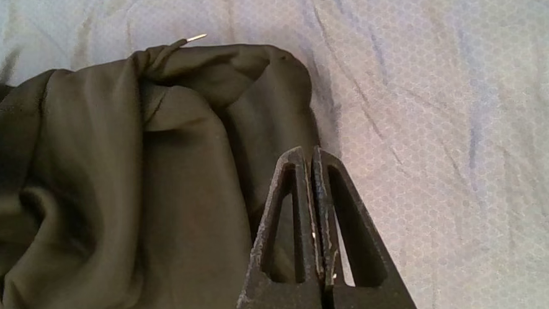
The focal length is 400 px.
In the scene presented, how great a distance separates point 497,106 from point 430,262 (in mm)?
137

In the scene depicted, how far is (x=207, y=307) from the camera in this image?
355 millimetres

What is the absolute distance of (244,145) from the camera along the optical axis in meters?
0.360

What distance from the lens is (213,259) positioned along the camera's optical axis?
0.350 metres

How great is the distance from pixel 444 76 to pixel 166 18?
0.281 m

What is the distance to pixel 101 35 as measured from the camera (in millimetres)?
449

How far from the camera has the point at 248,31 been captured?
1.299 feet

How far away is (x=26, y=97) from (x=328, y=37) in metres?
0.306

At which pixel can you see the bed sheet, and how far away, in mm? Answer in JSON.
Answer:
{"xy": [495, 103], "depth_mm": 320}

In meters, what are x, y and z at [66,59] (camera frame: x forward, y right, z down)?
(0.462, -0.240, -0.109)

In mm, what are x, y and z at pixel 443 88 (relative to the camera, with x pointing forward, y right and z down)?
(334, 140, -55)

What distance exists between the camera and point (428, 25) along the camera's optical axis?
34.2 cm

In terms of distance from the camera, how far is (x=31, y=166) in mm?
394

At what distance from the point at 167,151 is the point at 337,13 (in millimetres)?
201

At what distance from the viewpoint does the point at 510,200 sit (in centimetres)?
31.2
